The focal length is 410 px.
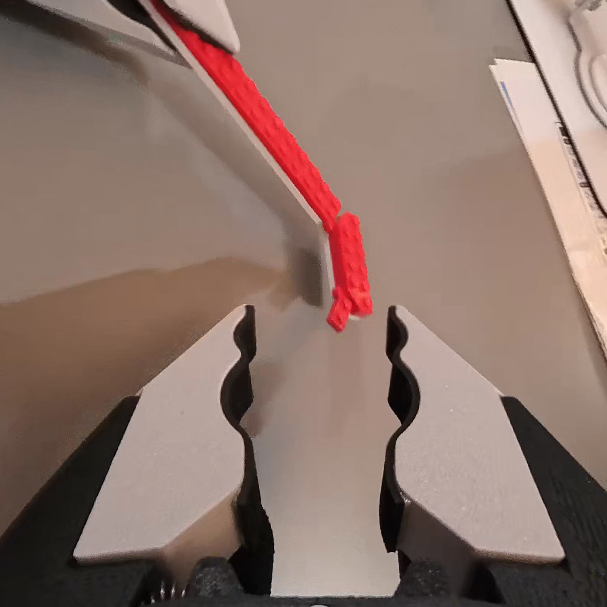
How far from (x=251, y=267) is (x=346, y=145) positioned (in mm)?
96

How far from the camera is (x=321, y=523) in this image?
0.17m

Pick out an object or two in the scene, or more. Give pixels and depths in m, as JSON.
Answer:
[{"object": "short red segment", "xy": [349, 264], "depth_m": 0.171}, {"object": "grey table", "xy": [44, 226], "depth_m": 0.161}]

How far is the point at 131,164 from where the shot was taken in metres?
0.18

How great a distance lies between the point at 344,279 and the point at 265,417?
0.07 meters

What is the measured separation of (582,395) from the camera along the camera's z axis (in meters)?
0.26

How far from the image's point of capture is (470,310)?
0.24 m

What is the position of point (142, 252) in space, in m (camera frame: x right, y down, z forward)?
(-0.065, -0.019, 0.173)

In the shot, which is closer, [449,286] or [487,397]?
[487,397]

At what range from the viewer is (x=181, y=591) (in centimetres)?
6.3

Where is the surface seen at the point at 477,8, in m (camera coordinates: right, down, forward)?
(0.132, -0.217, 0.329)

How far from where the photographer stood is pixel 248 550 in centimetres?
15.3

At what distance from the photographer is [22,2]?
0.18 m

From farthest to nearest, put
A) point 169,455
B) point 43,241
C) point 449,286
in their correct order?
1. point 449,286
2. point 43,241
3. point 169,455

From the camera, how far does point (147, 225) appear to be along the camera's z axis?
0.18 m

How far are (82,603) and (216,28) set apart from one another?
0.17m

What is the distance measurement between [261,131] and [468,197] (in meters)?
0.16

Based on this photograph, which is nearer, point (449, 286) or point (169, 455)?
point (169, 455)
